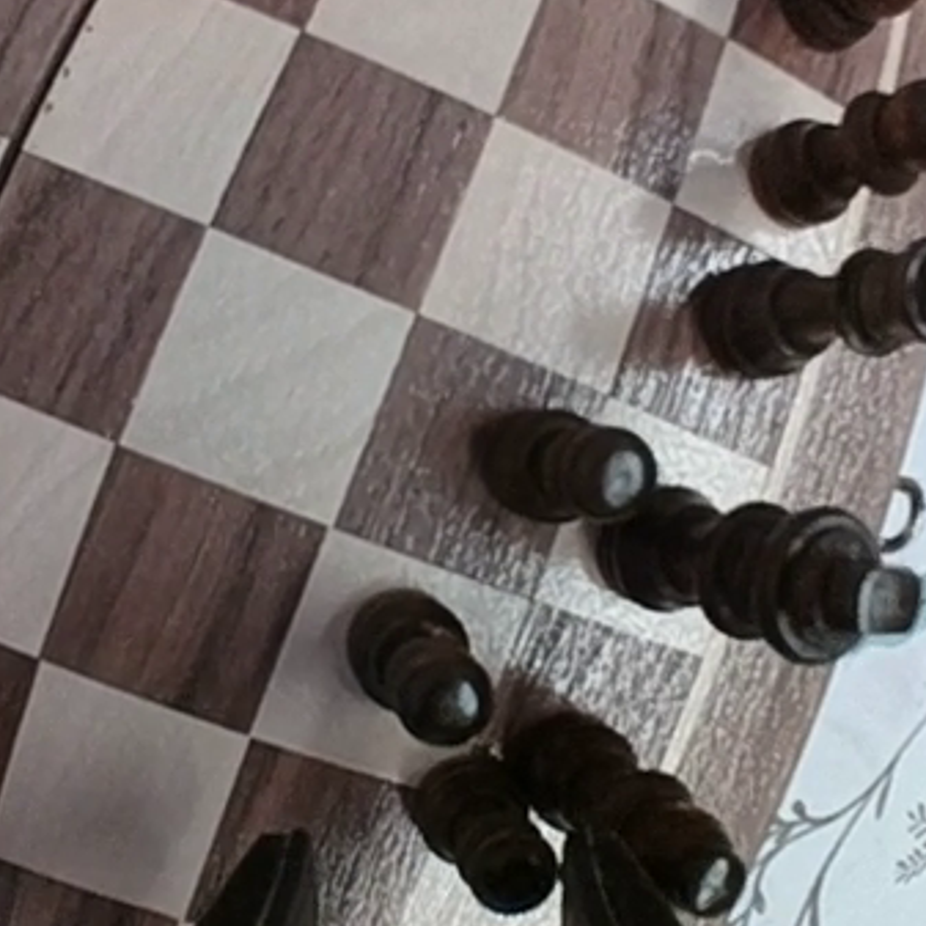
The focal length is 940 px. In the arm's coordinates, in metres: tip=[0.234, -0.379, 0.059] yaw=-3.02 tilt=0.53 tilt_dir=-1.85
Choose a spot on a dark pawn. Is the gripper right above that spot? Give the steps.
Dark pawn: at (410, 660)
Spot straight below the gripper: (394, 780)
Offset right in the picture ≈ -0.002 m
Offset up in the picture ≈ 0.023 m
Picture right, in the arm's axes = (cos(yaw), sin(yaw)) = (cos(-3.02), sin(-3.02)) = (-0.993, -0.121)
Picture up, in the arm's axes = (-sin(yaw), cos(yaw)) = (0.121, -0.993)
Move = offset right * picture right + offset up * picture up = -0.002 * (-0.993, -0.121) + 0.023 * (0.121, -0.993) = (0.005, -0.023) m
New position = tip + move = (0.234, -0.379) + (0.005, -0.023) = (0.239, -0.402) m
Distance to move = sqrt(0.005^2 + (-0.023)^2) = 0.024 m
Lined up (within 0.02 m)? 0.024 >= 0.02, so no
